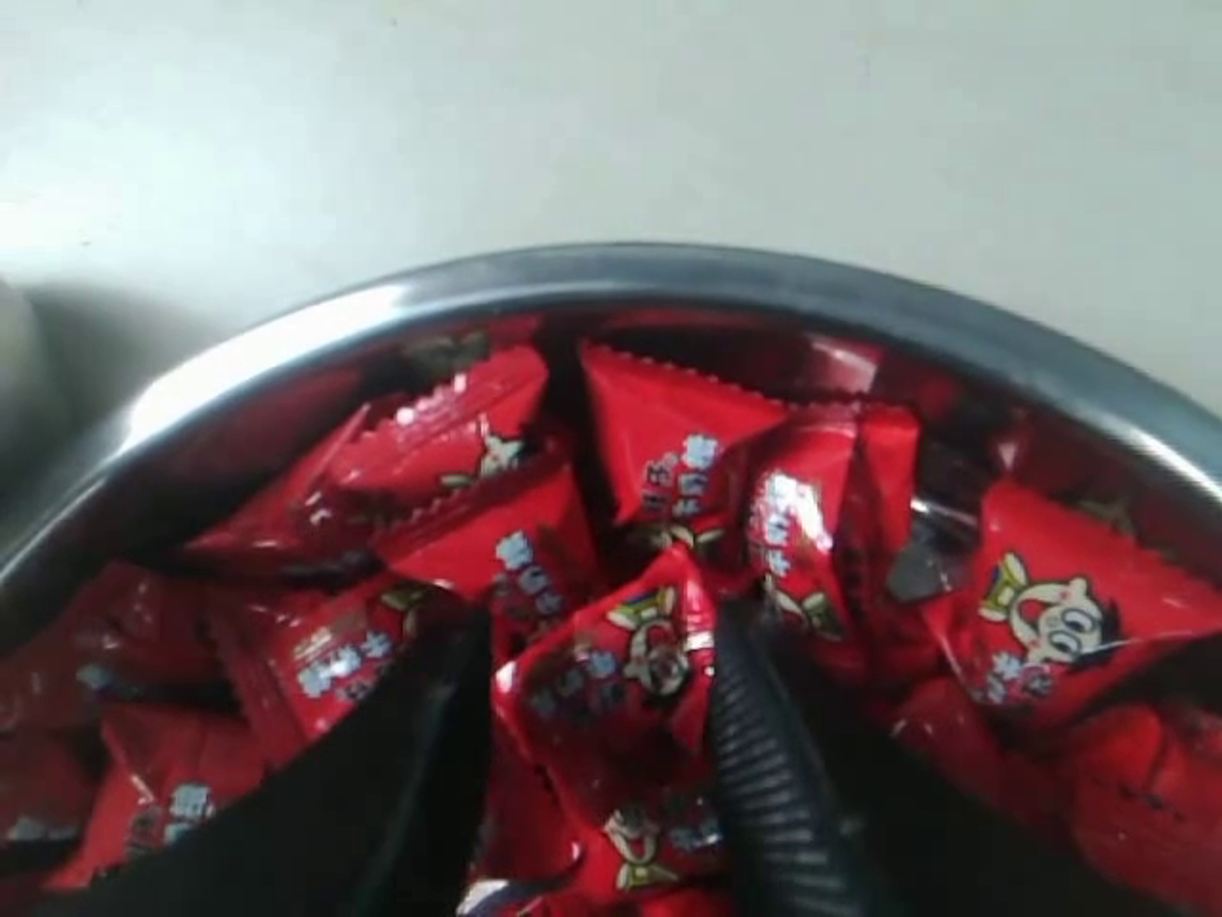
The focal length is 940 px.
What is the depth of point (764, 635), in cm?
10.5
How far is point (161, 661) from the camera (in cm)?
13.0
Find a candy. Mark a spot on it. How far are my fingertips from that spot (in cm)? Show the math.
Where the fingertips would meet: at (604, 667), depth ≈ 12.0 cm
Candy: at (676, 428), depth ≈ 12.6 cm
Forward = object depth - fingertip depth = 12.6 - 12.0 = 0.6 cm
Right of the fingertips ≈ 1.0 cm
Down from the fingertips ≈ -3.0 cm
Straight-line distance = √(forward² + right² + down²) = √(0.6² + 1.0² + (-3.0)²) = 3.2 cm
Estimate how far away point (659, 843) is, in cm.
12.8
